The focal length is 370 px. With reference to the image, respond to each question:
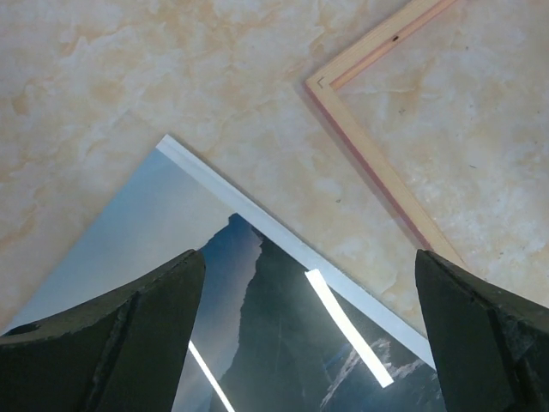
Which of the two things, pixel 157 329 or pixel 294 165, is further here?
pixel 294 165

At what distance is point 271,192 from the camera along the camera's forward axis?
1.087 ft

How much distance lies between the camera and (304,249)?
0.33m

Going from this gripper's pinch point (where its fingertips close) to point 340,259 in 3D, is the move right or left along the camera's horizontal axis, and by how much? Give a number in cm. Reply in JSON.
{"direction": "right", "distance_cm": 4.6}

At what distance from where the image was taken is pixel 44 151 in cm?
33.7

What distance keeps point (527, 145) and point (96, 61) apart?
1.304 ft

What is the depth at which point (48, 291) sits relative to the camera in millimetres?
335

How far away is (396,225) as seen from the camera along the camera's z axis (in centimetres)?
32.7

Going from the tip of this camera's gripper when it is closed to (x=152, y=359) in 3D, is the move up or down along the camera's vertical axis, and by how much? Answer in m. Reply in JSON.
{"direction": "down", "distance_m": 0.022}

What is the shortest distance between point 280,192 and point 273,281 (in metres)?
0.08

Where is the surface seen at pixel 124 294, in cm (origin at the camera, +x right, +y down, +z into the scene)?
(-3.8, 2.3, 9.9)

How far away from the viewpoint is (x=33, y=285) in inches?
13.21

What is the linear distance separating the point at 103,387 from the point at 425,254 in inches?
4.15

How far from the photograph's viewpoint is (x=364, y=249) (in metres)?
0.33

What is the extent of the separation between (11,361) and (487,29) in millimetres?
406

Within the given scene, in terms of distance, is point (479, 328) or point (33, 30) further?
point (33, 30)

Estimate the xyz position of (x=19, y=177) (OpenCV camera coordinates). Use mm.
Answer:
(-218, -25, 337)

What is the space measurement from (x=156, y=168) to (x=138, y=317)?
25.5 centimetres

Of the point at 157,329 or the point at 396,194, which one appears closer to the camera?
the point at 157,329

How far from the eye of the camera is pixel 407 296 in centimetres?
32.7

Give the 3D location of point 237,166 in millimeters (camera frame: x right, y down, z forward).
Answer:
(-32, -34, 332)

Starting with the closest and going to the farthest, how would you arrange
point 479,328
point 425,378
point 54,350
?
point 54,350, point 479,328, point 425,378

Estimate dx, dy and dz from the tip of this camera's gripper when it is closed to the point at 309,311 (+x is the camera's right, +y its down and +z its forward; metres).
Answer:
(0.017, 0.073, 0.178)

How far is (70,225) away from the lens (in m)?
0.34

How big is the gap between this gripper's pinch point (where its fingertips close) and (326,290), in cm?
18.9

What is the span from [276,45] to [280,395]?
0.31 m

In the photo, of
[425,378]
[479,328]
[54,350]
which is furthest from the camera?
[425,378]
